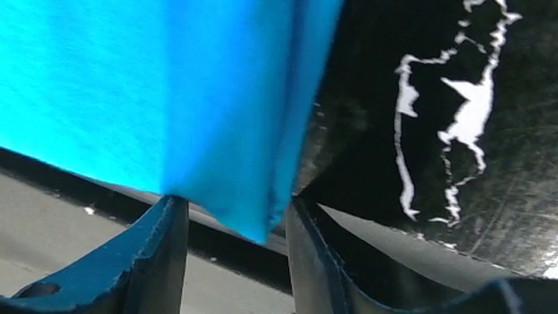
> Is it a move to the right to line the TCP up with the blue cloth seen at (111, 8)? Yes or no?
No
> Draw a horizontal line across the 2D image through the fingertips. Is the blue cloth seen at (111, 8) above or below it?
Above
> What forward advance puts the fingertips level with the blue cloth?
1.1 cm
